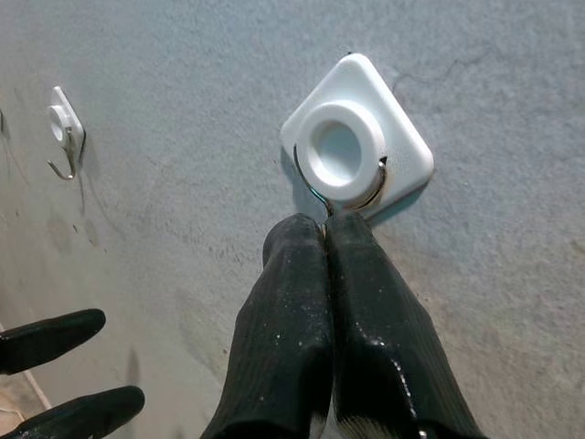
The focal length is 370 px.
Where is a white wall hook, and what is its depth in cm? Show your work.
Location: (354, 145)
Opposite edges: (315, 88), (392, 203)
Apparent span = √((392 - 315)² + (203 - 88)²) = 138 px
Real span ≈ 4.2 cm
Distance from the camera = focal length · real span / apparent span = 370 · 4.2 / 138 = 11.3 cm
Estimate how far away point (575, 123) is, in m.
0.076
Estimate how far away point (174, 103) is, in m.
0.171
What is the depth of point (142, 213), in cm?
23.6
